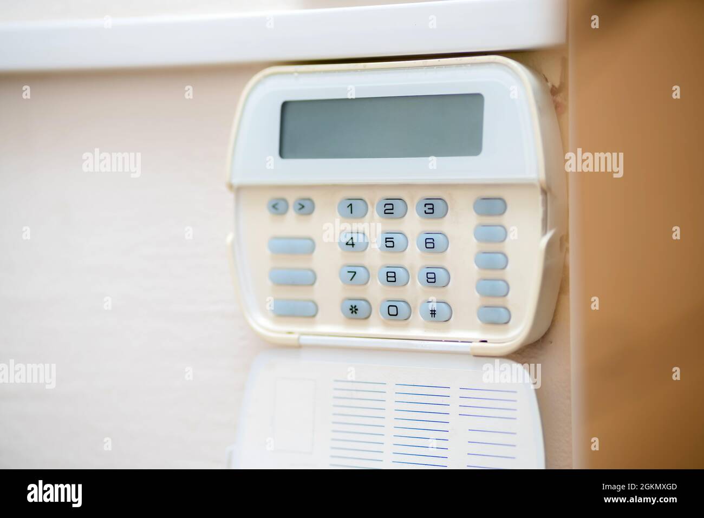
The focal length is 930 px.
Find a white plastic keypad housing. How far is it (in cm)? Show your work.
Pixel: (408, 180)
Endpoints: (236, 217), (563, 208)
Size in the image = √((563 - 236)² + (217 - 208)²) = 327 px
Physical size ≈ 14.1 cm
Distance = focal length × physical size / size in the image = 930 × 14.1 / 327 = 40.1 cm
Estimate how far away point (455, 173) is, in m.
0.391
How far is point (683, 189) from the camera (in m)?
0.369
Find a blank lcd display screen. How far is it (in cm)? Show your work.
Pixel: (383, 127)
Endpoints: (280, 131), (483, 123)
Size in the image = √((483 - 280)² + (131 - 123)²) = 203 px
Physical size ≈ 8.8 cm
Distance = focal length × physical size / size in the image = 930 × 8.8 / 203 = 40.3 cm
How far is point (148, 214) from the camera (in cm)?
45.6
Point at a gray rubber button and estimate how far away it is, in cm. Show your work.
Pixel: (291, 245)
Endpoints: (269, 245), (314, 246)
Size in the image = √((314 - 269)² + (246 - 245)²) = 45 px
Physical size ≈ 2.0 cm
Distance = focal length × physical size / size in the image = 930 × 2.0 / 45 = 41.3 cm
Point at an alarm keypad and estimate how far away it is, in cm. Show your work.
Pixel: (393, 262)
Endpoints: (251, 258), (521, 260)
Size in the image = √((521 - 251)² + (260 - 258)²) = 270 px
Physical size ≈ 11.7 cm
Distance = focal length × physical size / size in the image = 930 × 11.7 / 270 = 40.3 cm
